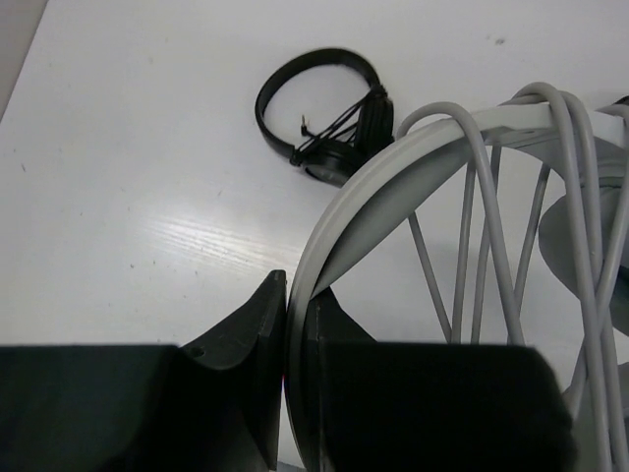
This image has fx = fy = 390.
Tell me the distance from the camera to the spot at pixel (511, 166). 46.0 centimetres
Let me know the depth of the spot at pixel (275, 291). 11.8 centimetres
What depth does the camera see the spot at pixel (262, 29) at? 48.3 centimetres
Given 90 centimetres, is the spot at pixel (511, 92) nearer the camera than that? Yes
From where this photo was taken, how far away is the spot at pixel (119, 53)? 47.9 centimetres
Give an estimate of the distance between the spot at pixel (262, 29) and the spot at pixel (275, 291). 46.4 centimetres
What's the distance between the spot at pixel (119, 53) and the spot at pixel (511, 166)? 50.3 centimetres
Distance of the spot at pixel (511, 92) relative to the spot at pixel (433, 52)? 10.8 centimetres
